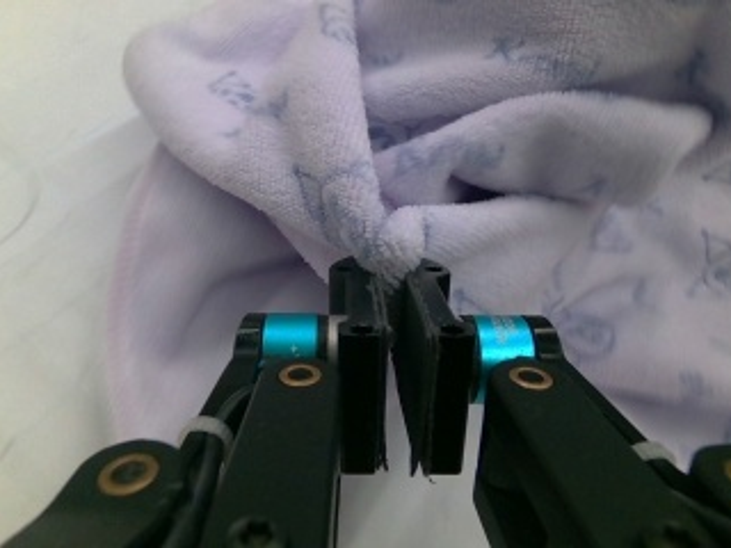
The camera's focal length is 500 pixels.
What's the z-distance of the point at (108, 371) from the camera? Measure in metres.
Looking through the camera, the point at (108, 371) is about 0.118 m away.

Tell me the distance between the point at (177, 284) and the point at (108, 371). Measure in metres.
As the crow flies, the point at (177, 284) to the point at (108, 371) is 0.029 m.

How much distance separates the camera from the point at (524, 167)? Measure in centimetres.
Seen from the camera, the point at (524, 167) lies at a depth of 12.0 cm.

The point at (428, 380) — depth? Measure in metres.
The distance between the lens and the point at (428, 380) is 0.080 m.

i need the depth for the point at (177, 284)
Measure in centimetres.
The point at (177, 284) sits 13.5 cm from the camera.

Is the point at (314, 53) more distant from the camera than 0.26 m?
no

